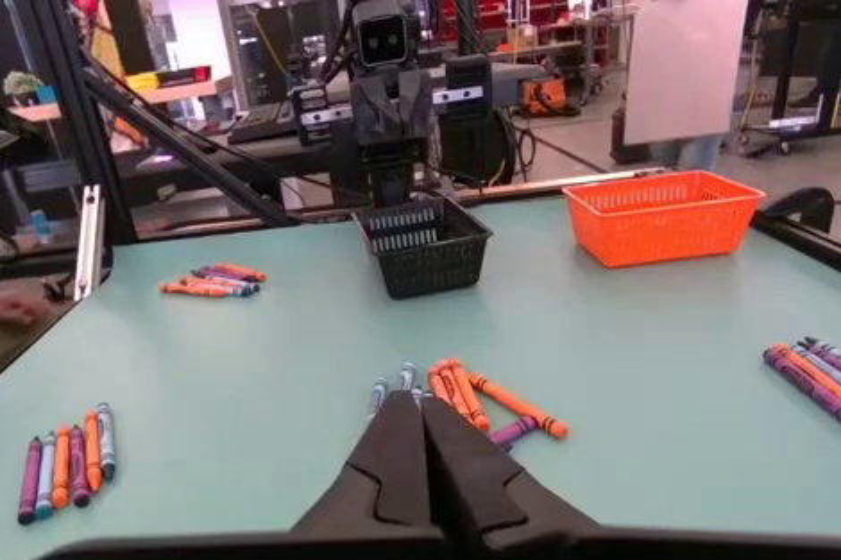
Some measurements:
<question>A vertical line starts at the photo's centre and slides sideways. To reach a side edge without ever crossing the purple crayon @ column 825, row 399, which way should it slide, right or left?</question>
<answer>left</answer>
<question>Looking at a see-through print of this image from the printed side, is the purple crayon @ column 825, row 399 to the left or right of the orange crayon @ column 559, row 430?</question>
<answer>right</answer>
